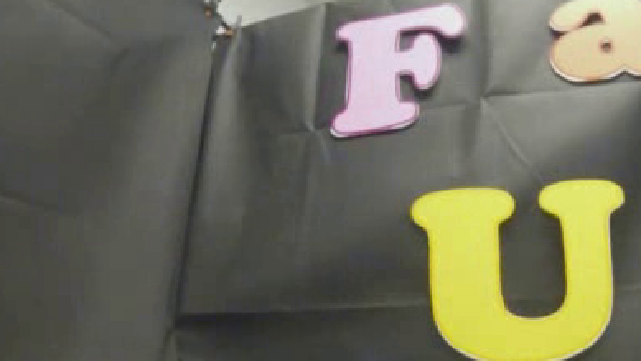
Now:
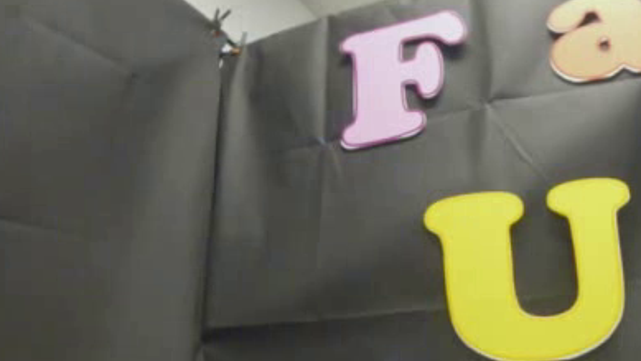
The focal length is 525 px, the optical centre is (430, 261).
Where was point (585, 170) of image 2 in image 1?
[579, 171]
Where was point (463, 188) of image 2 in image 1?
[454, 183]
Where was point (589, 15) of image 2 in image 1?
[592, 16]
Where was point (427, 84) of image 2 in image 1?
[423, 76]
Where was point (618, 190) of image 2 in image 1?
[612, 193]
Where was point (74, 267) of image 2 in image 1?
[49, 244]
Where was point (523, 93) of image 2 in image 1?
[520, 90]
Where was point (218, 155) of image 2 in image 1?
[204, 138]
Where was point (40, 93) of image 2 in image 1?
[28, 61]
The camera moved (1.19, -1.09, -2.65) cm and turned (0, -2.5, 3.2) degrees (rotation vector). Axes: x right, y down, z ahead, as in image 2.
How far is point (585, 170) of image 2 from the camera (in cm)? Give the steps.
Same point in image 1: (579, 171)
Lens distortion: too large to triangulate
Depth ~ 87.4 cm
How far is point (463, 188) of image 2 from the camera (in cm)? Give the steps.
Same point in image 1: (454, 183)
Lens distortion: too large to triangulate
Depth ~ 93.3 cm
